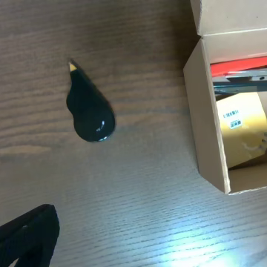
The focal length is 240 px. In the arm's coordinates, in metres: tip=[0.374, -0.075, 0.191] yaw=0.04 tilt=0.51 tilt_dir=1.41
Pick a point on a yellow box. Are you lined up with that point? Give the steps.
Yellow box: at (245, 130)
Spot straight below the gripper: (147, 168)
Offset right in the image ≈ 0.116 m
Offset up in the image ≈ 0.046 m
Image right, in the arm's axes = (cos(yaw), sin(yaw)) = (cos(0.04), sin(0.04)) = (0.999, 0.040)
Image up, in the arm's axes = (-sin(yaw), cos(yaw)) = (-0.040, 0.999)
Move = offset right × image right + offset up × image up = 0.116 × (0.999, 0.040) + 0.046 × (-0.040, 0.999) = (0.114, 0.051) m
Goal = tip + move = (0.374, -0.075) + (0.114, 0.051) = (0.488, -0.024) m
Distance to move = √(0.114² + 0.051²) = 0.125 m
Lined up (within 0.02 m)? 0.125 ≥ 0.02, so no
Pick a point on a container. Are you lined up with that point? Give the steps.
Container: at (213, 141)
Spot straight below the gripper: (147, 168)
Offset right in the image ≈ 0.054 m
Offset up in the image ≈ 0.032 m
Image right, in the arm's axes = (cos(yaw), sin(yaw)) = (cos(0.04), sin(0.04)) = (0.999, 0.040)
Image up, in the arm's axes = (-sin(yaw), cos(yaw)) = (-0.040, 0.999)
Move = offset right × image right + offset up × image up = 0.054 × (0.999, 0.040) + 0.032 × (-0.040, 0.999) = (0.053, 0.034) m
Goal = tip + move = (0.374, -0.075) + (0.053, 0.034) = (0.427, -0.041) m
Distance to move = √(0.053² + 0.034²) = 0.063 m
Lined up (within 0.02 m)? 0.063 ≥ 0.02, so no
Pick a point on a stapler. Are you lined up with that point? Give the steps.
Stapler: at (245, 70)
Spot straight below the gripper: (147, 168)
Offset right in the image ≈ 0.113 m
Offset up in the image ≈ 0.116 m
Image right, in the arm's axes = (cos(yaw), sin(yaw)) = (cos(0.04), sin(0.04)) = (0.999, 0.040)
Image up, in the arm's axes = (-sin(yaw), cos(yaw)) = (-0.040, 0.999)
Move = offset right × image right + offset up × image up = 0.113 × (0.999, 0.040) + 0.116 × (-0.040, 0.999) = (0.108, 0.120) m
Goal = tip + move = (0.374, -0.075) + (0.108, 0.120) = (0.482, 0.045) m
Distance to move = √(0.108² + 0.120²) = 0.161 m
Lined up (within 0.02 m)? 0.161 ≥ 0.02, so no
